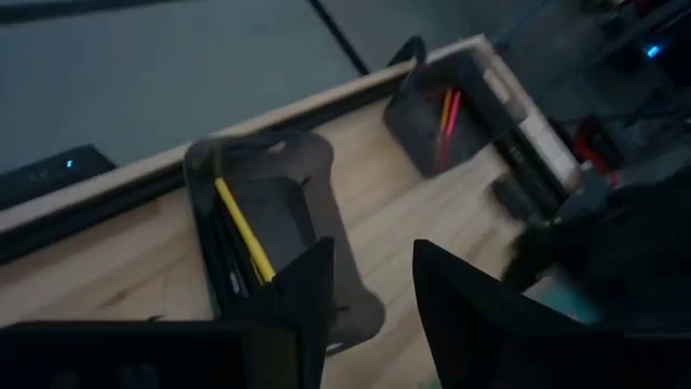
Is there a yellow pen in view? Yes
